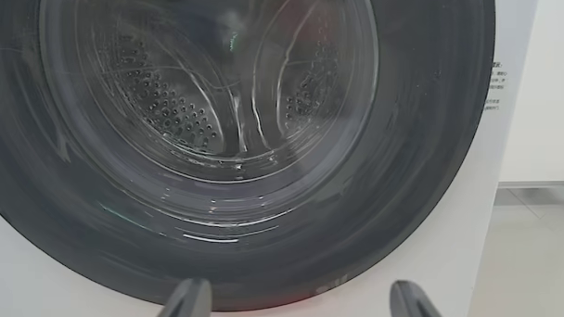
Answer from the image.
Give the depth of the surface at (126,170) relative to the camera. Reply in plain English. 47.2 cm or so.
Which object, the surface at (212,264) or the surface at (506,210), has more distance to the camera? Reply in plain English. The more distant is the surface at (506,210).
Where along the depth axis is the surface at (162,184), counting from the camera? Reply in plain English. About 48.1 cm.
